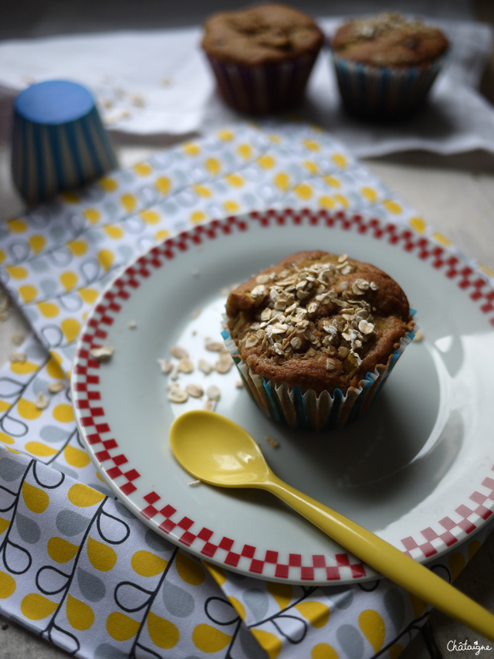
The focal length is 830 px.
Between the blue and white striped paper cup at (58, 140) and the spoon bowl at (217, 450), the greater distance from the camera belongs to the blue and white striped paper cup.
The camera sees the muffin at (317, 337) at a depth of 303 mm.
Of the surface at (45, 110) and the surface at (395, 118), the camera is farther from the surface at (395, 118).
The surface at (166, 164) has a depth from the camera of 438 mm.
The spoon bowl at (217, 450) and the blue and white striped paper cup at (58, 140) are 191 mm apart.
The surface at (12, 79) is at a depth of 501 mm.
